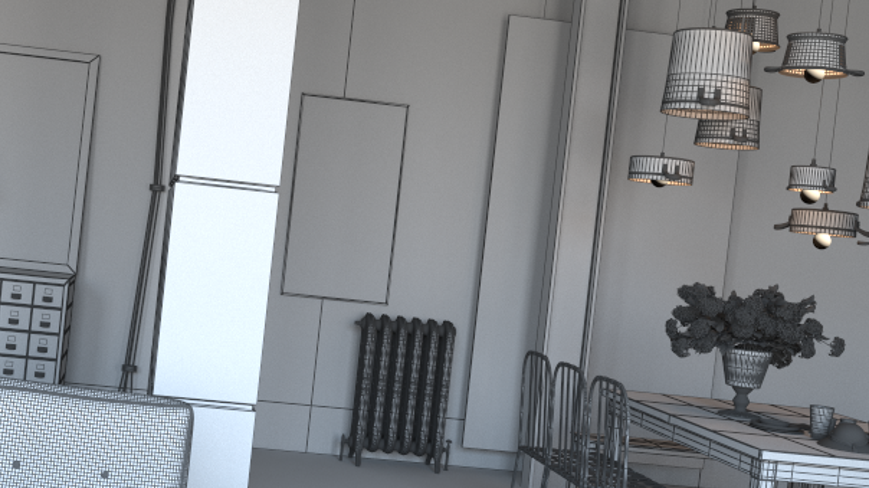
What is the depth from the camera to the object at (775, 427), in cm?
576.7
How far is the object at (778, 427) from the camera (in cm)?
576.2
